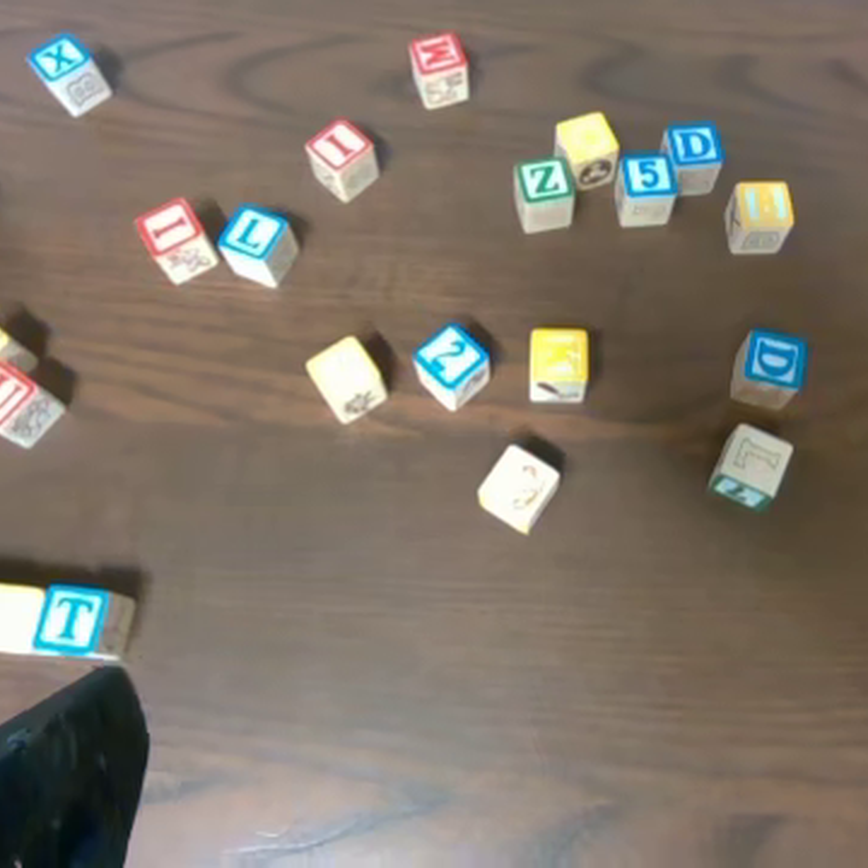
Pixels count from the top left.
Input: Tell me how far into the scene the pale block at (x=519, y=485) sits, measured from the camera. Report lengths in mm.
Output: I'd say 392 millimeters.
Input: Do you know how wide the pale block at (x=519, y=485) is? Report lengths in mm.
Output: 33 millimeters or so.
